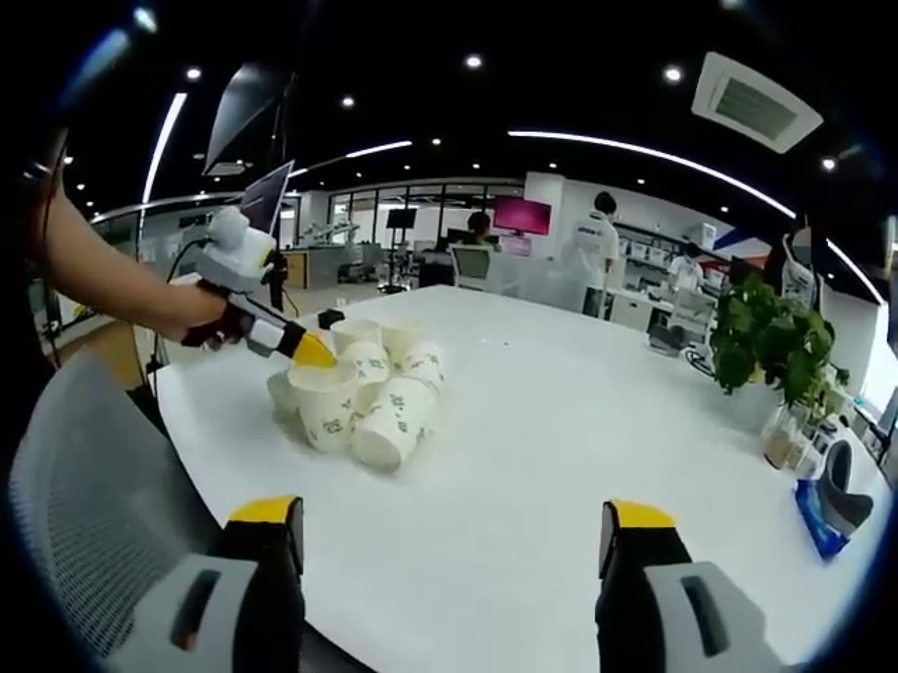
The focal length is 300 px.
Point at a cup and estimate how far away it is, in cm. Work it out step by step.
Pixel: (390, 431)
Edge pixels: (371, 408), (419, 440)
Apparent size = √((419 − 371)² + (440 − 408)²) = 58 px
Real size ≈ 5.4 cm
Distance from the camera = focal length × real size / apparent size = 300 × 5.4 / 58 = 27.9 cm
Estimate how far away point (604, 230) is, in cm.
200.6
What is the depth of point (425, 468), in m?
0.283
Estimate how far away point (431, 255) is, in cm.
458.4
